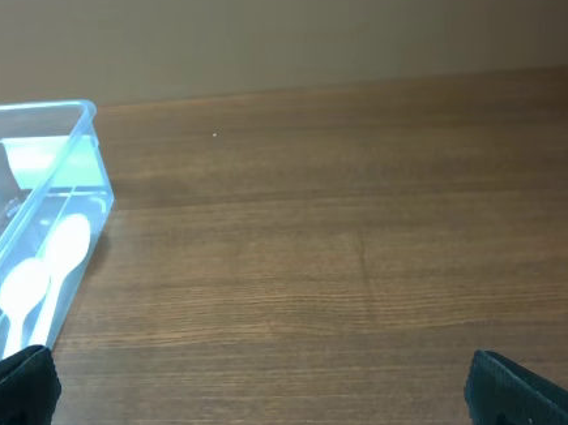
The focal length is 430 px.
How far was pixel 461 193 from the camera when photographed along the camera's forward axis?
40.4 centimetres

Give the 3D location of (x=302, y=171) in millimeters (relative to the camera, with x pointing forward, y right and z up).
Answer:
(440, 18, 42)

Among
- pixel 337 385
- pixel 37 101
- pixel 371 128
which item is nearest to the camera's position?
pixel 337 385

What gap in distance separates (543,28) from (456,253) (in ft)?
1.303

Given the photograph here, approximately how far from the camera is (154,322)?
0.306m

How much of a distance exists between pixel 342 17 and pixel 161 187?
12.14 inches

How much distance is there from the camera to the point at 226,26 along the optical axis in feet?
1.704

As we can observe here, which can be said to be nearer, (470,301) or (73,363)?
(73,363)

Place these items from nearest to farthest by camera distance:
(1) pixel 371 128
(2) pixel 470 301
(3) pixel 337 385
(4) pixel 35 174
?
(3) pixel 337 385, (2) pixel 470 301, (4) pixel 35 174, (1) pixel 371 128

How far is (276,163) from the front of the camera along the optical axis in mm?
453

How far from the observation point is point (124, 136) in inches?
20.06

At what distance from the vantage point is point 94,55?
52.6 cm

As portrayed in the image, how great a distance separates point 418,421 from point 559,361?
10.3 cm

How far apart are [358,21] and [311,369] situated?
1.420 ft

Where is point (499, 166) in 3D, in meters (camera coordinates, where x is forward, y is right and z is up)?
(0.433, 0.214, 0.046)

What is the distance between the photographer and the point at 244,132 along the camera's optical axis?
50.2 cm

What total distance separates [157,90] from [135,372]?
15.89 inches

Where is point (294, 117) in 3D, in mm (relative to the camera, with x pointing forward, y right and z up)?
(524, 12, 116)

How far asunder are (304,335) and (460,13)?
1.515ft

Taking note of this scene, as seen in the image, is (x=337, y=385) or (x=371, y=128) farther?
(x=371, y=128)

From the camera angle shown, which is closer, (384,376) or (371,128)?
(384,376)

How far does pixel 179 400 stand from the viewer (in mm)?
262

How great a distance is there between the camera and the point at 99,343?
29.4 centimetres
